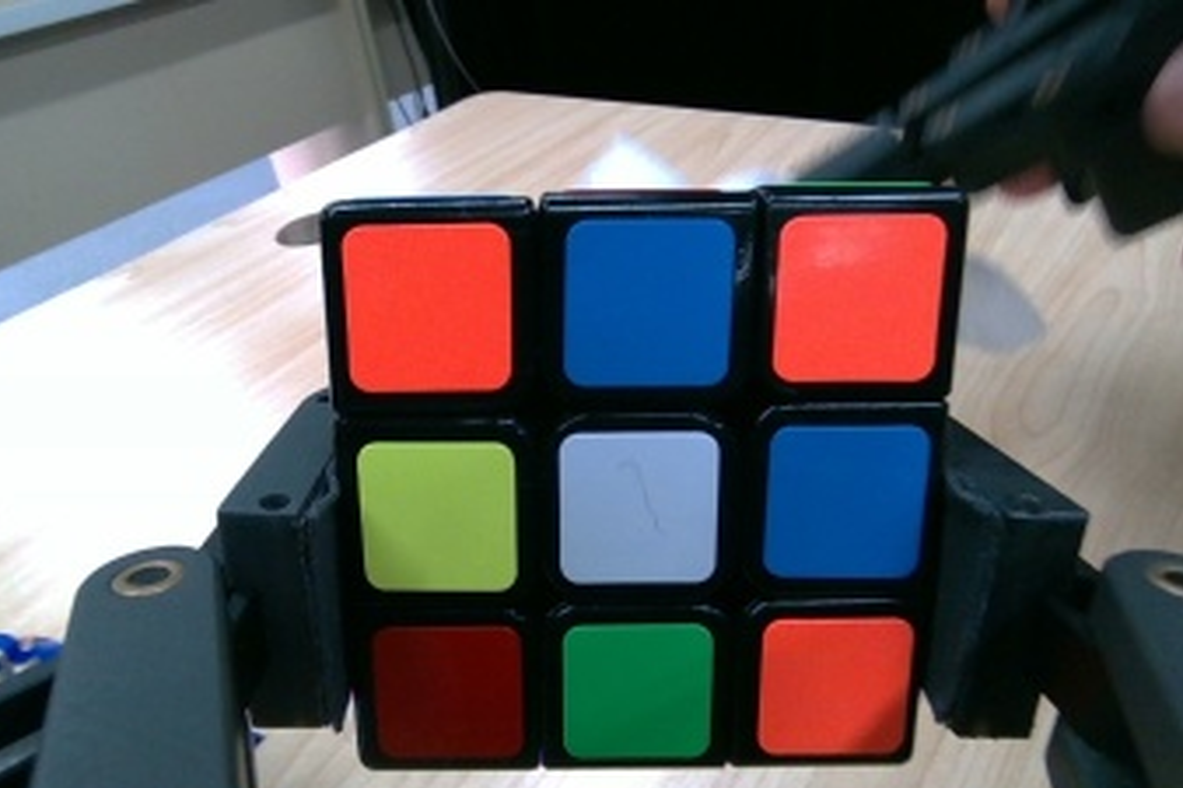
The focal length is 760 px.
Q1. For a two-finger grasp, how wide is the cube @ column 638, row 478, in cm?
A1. 6.0

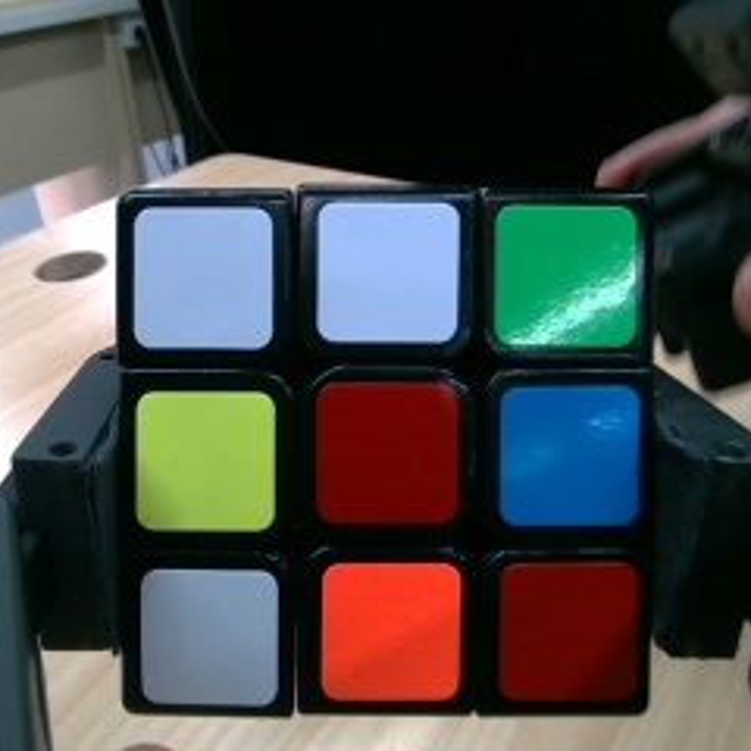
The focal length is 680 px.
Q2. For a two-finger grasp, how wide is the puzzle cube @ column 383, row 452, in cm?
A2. 6.0

